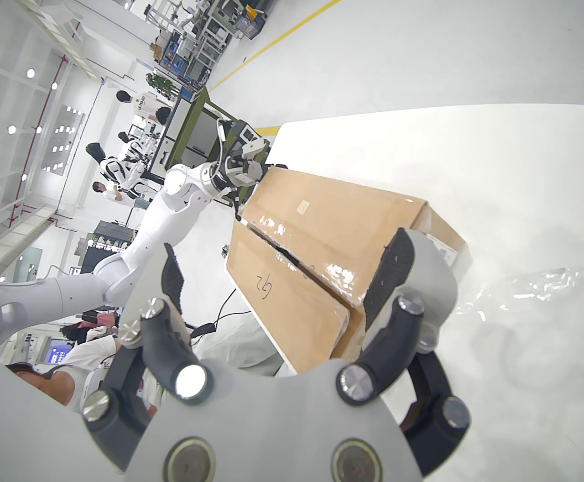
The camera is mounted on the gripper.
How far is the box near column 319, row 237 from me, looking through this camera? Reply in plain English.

Roughly 268 mm from the viewpoint.

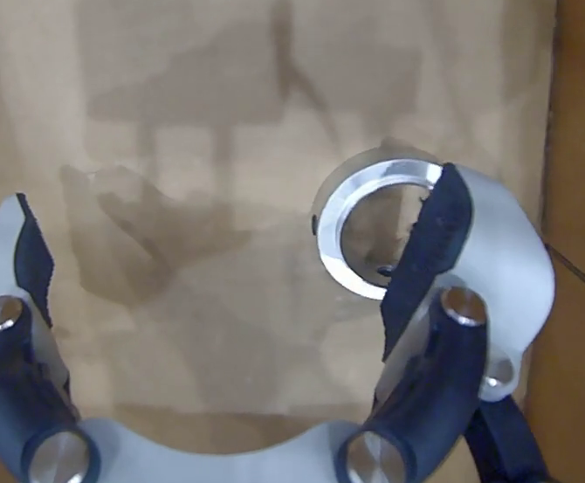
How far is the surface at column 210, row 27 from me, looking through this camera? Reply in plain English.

Roughly 116 mm from the viewpoint.

